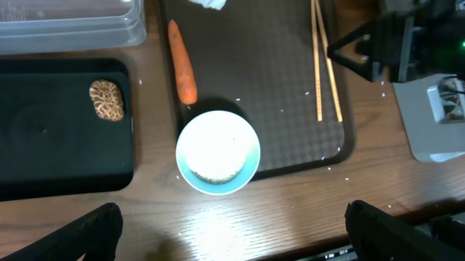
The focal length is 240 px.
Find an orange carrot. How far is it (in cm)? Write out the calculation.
Pixel: (182, 72)
Edges: (175, 22), (189, 105)
Size in the image = sqrt((189 - 175)**2 + (105 - 22)**2) = 84 px
Actual size ~ 13.4 cm
Distance from the camera = focal length * actual size / size in the image = 240 * 13.4 / 84 = 38.3 cm
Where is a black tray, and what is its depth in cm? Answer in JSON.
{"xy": [43, 153], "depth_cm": 34.4}
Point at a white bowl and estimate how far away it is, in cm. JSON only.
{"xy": [219, 153], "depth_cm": 37.3}
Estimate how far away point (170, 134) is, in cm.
37.4
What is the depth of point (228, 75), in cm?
38.9
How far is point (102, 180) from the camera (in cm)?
35.4
